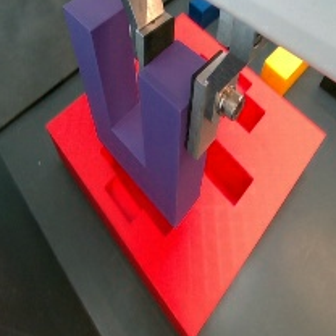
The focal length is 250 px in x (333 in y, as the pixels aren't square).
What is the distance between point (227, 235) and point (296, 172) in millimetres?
97

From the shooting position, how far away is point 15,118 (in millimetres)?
357

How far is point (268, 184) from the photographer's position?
26.7 cm

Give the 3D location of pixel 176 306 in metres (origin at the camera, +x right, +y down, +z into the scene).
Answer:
(0.008, 0.090, 0.218)

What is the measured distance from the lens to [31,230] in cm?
27.5

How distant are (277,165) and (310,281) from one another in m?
0.105

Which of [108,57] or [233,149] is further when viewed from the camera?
[233,149]

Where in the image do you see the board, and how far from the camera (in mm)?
(202, 268), 231 mm

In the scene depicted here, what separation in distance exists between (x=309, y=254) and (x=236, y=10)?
11.16 inches

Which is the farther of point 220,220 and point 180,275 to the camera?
point 220,220

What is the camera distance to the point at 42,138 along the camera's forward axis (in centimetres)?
34.5

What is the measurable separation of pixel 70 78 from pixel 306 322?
1.293ft

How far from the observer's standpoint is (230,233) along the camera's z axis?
245mm

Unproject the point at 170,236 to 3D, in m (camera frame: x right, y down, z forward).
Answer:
(0.002, 0.049, 0.242)

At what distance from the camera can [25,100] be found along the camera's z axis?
35.7cm

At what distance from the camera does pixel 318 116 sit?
1.231ft

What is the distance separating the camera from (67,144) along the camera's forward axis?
277 millimetres

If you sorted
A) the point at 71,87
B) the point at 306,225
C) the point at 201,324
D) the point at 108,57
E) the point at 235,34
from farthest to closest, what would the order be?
1. the point at 71,87
2. the point at 306,225
3. the point at 201,324
4. the point at 108,57
5. the point at 235,34
